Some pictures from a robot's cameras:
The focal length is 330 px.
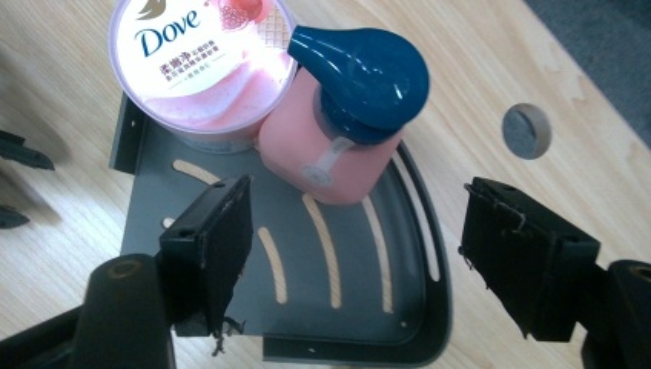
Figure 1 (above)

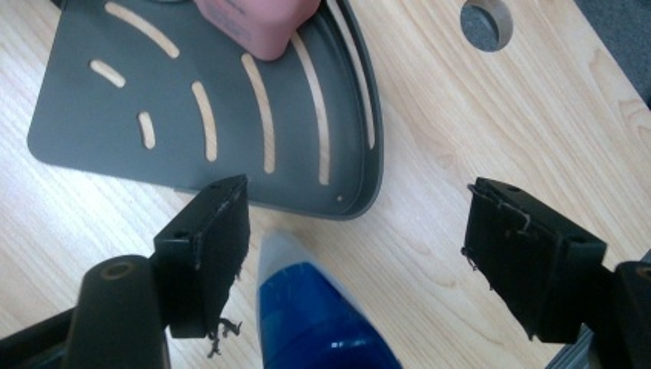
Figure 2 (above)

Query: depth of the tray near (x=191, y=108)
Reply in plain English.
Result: From the viewpoint of this photo, the tray near (x=191, y=108) is 230mm away.
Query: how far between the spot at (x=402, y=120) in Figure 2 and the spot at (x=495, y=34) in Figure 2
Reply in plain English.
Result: A straight line from the spot at (x=402, y=120) in Figure 2 to the spot at (x=495, y=34) in Figure 2 would be 118mm long.
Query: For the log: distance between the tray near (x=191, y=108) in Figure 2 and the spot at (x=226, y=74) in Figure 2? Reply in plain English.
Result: A straight line from the tray near (x=191, y=108) in Figure 2 to the spot at (x=226, y=74) in Figure 2 would be 34mm long.
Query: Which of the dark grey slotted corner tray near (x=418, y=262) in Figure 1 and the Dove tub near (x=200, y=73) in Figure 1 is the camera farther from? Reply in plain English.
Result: Of the dark grey slotted corner tray near (x=418, y=262) in Figure 1 and the Dove tub near (x=200, y=73) in Figure 1, the one farther from the camera is the dark grey slotted corner tray.
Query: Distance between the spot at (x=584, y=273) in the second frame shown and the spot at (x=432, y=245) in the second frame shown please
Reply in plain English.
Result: Measured point to point, the spot at (x=584, y=273) in the second frame shown and the spot at (x=432, y=245) in the second frame shown are 199mm apart.
